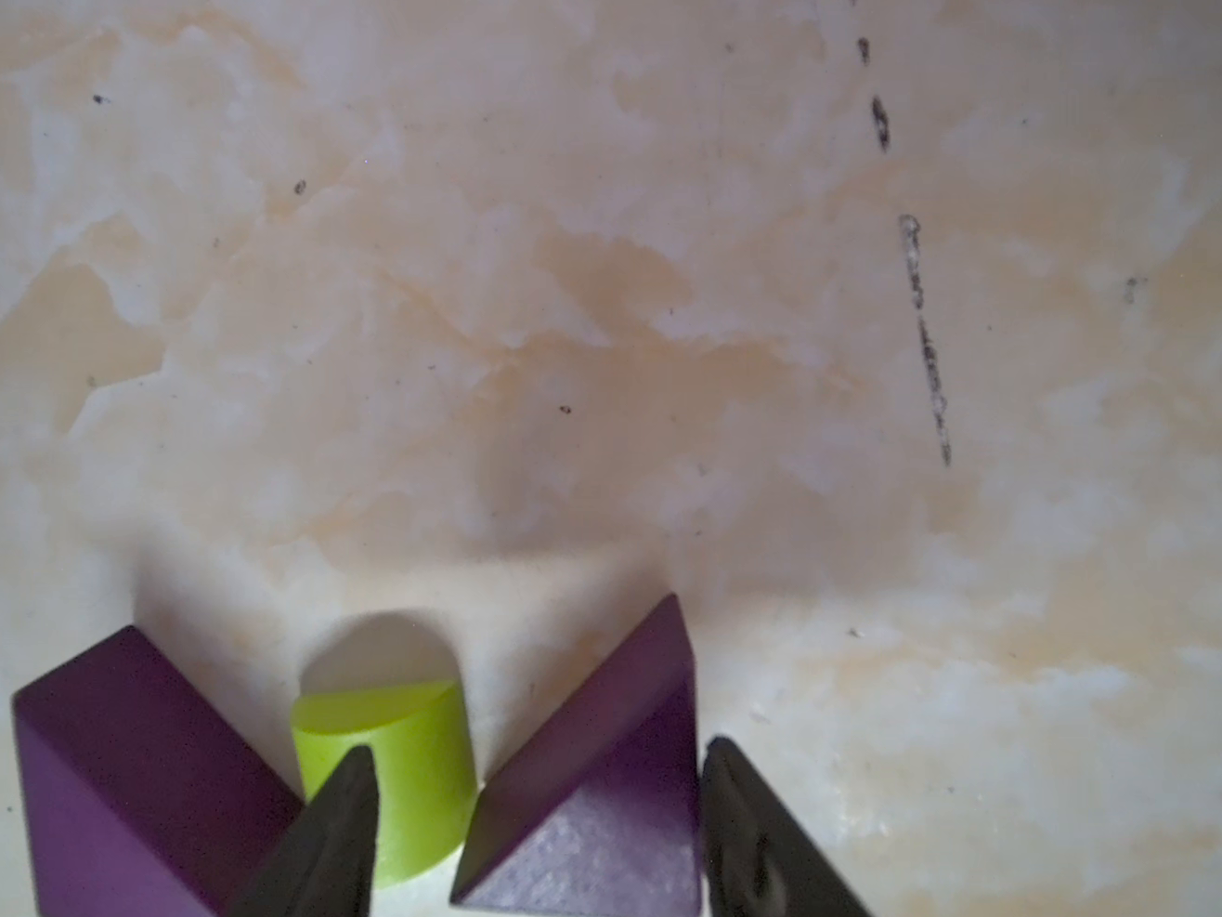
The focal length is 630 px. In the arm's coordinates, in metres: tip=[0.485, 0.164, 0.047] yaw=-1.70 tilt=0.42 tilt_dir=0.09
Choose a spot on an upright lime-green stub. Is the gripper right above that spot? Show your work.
Upright lime-green stub: pixel (396, 757)
Where the gripper would land: (541, 716)
Offset right in the picture ≈ -0.026 m
Offset up in the picture ≈ -0.006 m
Picture right, in the arm's axes = (cos(yaw), sin(yaw)) = (cos(-1.70), sin(-1.70)) = (-0.129, -0.992)
Picture up, in the arm's axes = (-sin(yaw), cos(yaw)) = (0.992, -0.129)
Move = offset right × picture right + offset up × picture up = -0.026 × (-0.129, -0.992) + (-0.006) × (0.992, -0.129) = (-0.003, 0.027) m
Goal = tip + move = (0.485, 0.164) + (-0.003, 0.027) = (0.482, 0.191) m
Distance to move = √((-0.003)² + 0.027²) = 0.027 m
Lined up (within 0.02 m)? 0.027 ≥ 0.02, so no
